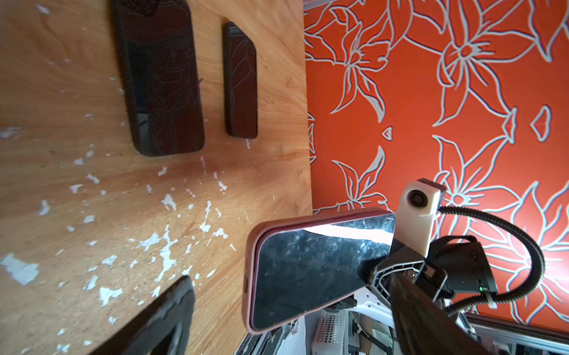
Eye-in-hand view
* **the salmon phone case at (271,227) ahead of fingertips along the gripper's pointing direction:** 3.6 centimeters
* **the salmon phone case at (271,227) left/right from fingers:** left 1.0 centimeters
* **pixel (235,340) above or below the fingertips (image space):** below
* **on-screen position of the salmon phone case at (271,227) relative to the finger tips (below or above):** above
